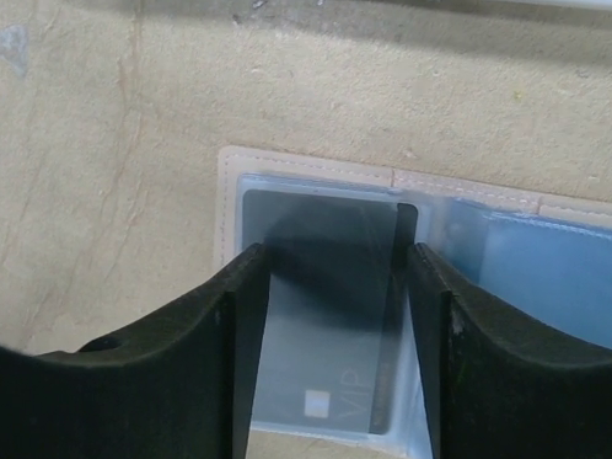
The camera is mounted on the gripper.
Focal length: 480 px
Tell me how far into the scene the dark grey card at (322, 234) sits, measured from the camera. In inches, please. Round it. 6
